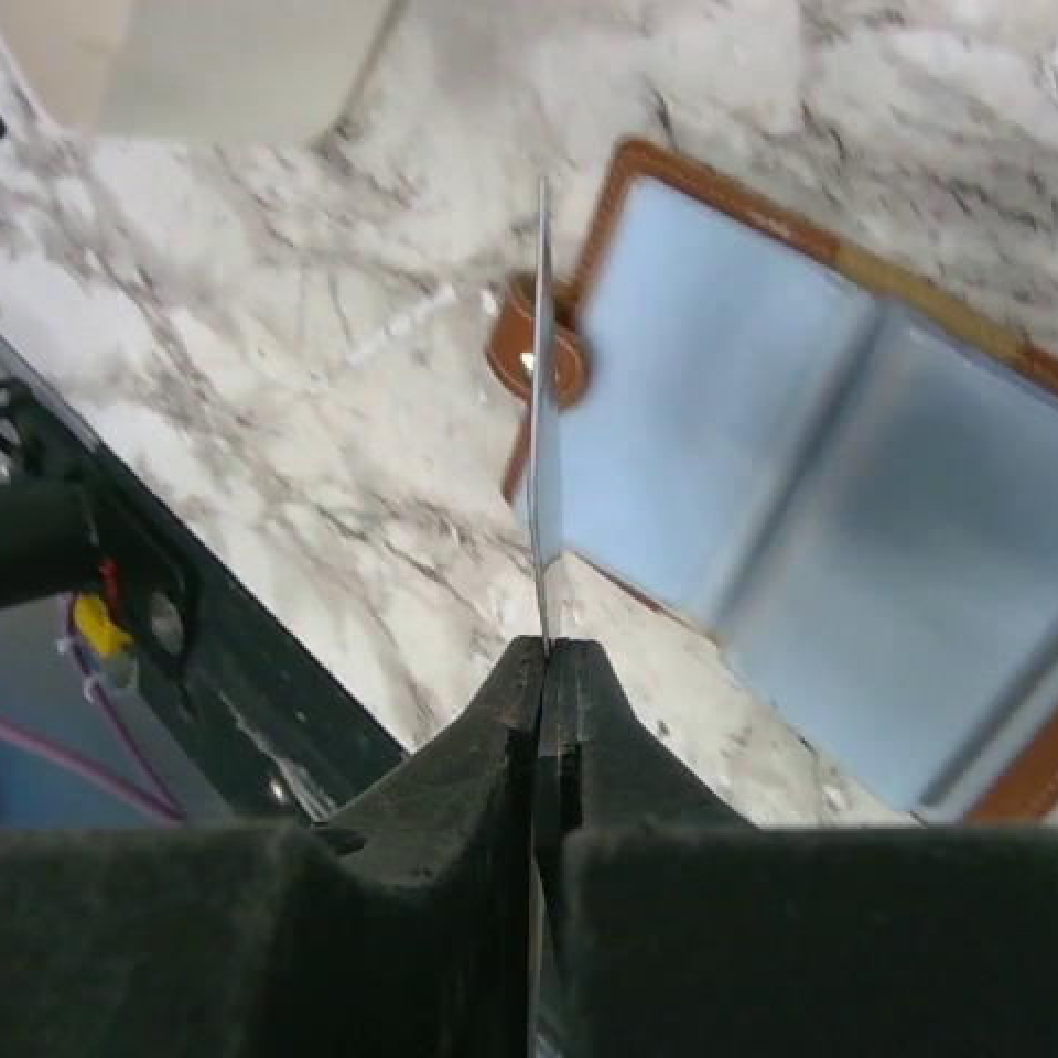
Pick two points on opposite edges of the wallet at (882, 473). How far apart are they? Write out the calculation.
Physical span ≈ 10.0 cm
Edges: (754, 693), (976, 313)
Span in pixels = √((976 − 754)² + (693 − 313)²) = 440 px
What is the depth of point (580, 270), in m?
0.23
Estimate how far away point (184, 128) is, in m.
0.26
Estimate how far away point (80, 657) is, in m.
0.56
